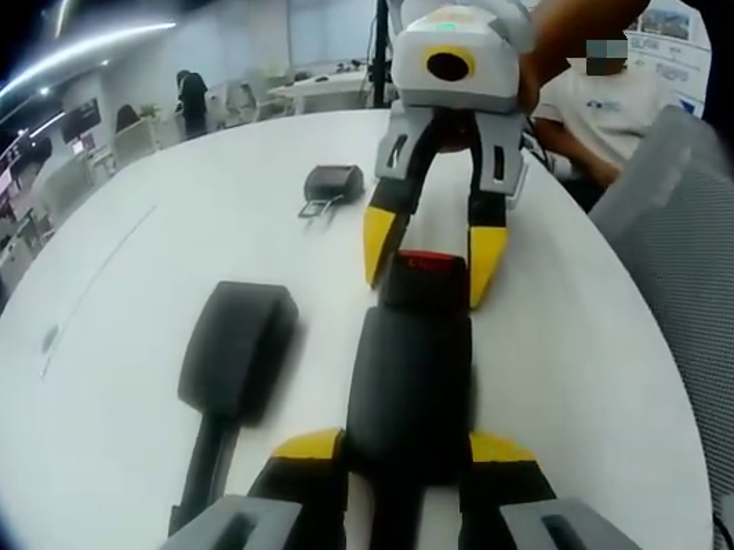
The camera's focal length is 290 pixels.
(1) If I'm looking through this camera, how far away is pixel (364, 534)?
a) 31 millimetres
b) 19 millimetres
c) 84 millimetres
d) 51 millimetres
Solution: c
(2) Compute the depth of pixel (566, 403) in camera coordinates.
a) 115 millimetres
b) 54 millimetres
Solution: a
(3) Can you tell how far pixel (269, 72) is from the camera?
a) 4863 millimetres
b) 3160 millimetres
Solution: b
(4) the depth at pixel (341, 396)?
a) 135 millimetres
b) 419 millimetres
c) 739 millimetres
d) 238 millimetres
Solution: a
